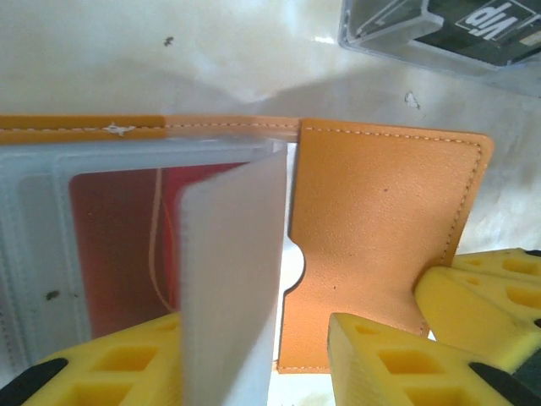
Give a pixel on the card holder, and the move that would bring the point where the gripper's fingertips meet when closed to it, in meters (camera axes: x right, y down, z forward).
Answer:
[380,228], offset (0.039, -0.026, 0.021)

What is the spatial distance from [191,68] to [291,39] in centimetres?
3.5

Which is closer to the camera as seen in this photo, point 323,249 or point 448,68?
point 323,249

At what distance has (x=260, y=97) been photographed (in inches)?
4.16

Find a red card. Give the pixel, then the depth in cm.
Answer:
(118, 245), 8.7 cm

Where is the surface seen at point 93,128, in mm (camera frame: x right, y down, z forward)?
(-42, -19, 81)

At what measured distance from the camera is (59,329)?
0.282ft

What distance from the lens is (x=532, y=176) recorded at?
24.0 cm

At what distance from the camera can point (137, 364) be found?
0.072m

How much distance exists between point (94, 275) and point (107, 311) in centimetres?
1.2

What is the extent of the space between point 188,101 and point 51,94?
33 mm

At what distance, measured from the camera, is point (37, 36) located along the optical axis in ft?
0.238

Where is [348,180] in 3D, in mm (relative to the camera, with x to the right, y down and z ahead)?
(27, -8, 108)

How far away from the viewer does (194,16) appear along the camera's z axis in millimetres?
88

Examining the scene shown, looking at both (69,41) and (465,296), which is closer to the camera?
(69,41)

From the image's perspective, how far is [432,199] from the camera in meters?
0.109

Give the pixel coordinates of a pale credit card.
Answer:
[228,271]

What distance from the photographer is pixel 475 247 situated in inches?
8.86

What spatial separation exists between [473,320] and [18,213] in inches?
4.95
